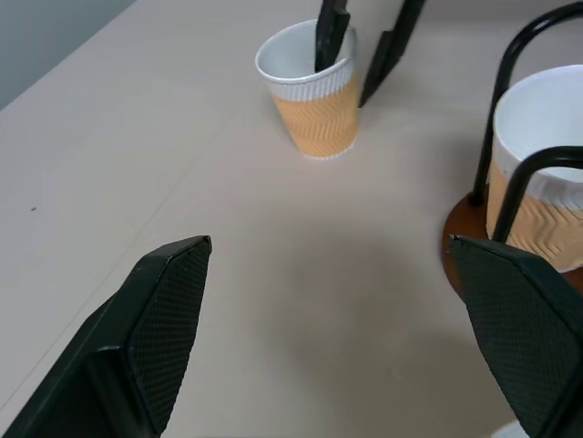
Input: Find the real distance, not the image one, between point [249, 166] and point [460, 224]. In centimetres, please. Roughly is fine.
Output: They're about 19 cm apart.
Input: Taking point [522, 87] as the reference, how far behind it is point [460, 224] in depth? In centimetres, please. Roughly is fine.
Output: About 7 cm.
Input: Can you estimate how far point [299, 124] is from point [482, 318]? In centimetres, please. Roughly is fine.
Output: approx 22 cm
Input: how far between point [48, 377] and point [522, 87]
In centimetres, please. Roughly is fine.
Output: Around 20 cm.
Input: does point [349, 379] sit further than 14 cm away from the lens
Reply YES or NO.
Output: YES.
